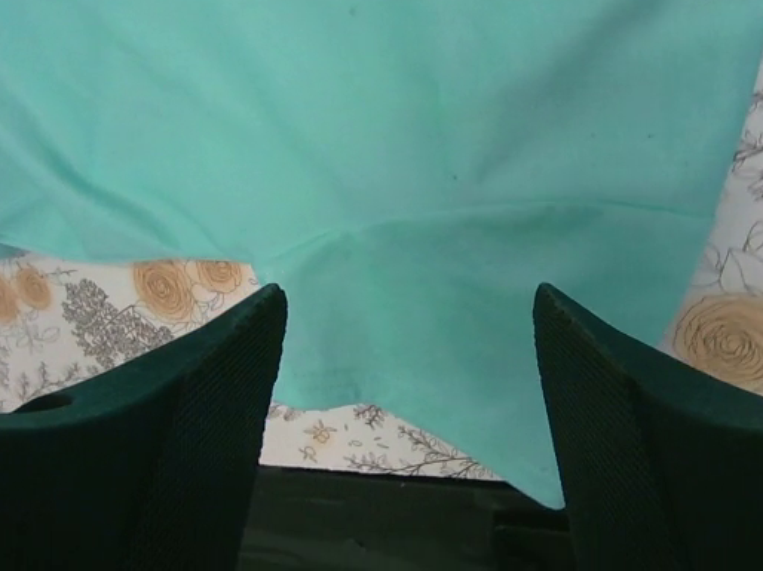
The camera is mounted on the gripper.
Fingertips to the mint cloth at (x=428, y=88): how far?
Estimated at 8.7 centimetres.
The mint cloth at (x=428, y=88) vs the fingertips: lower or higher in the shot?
The mint cloth at (x=428, y=88) is higher in the shot.
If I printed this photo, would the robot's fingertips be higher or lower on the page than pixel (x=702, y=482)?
In the photo, the robot's fingertips appear higher than pixel (x=702, y=482).
